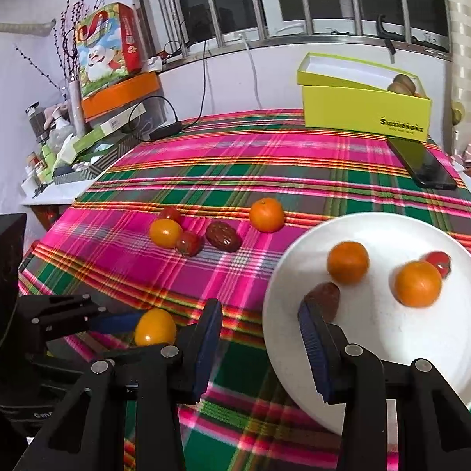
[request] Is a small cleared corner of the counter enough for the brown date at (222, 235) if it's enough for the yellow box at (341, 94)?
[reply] yes
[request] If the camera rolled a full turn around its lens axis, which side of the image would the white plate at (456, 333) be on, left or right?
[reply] right
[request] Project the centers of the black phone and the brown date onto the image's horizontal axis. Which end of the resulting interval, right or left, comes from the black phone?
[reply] right
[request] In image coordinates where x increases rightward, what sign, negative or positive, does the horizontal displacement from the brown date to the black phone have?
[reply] positive
